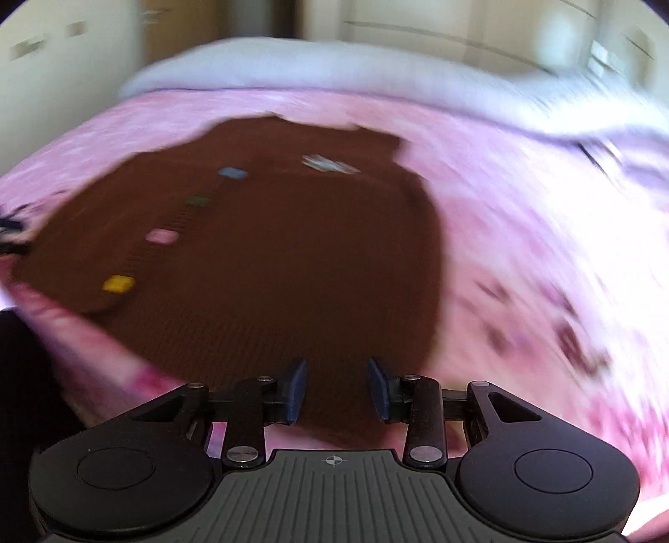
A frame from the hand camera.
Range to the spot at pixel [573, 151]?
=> ~59.4 cm
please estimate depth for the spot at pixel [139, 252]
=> ~24.8 cm
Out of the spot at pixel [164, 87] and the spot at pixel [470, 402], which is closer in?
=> the spot at pixel [470, 402]
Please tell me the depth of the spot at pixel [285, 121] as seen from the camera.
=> ~51.3 cm
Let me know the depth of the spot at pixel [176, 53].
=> ~150.3 cm
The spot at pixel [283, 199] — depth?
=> ~30.8 cm
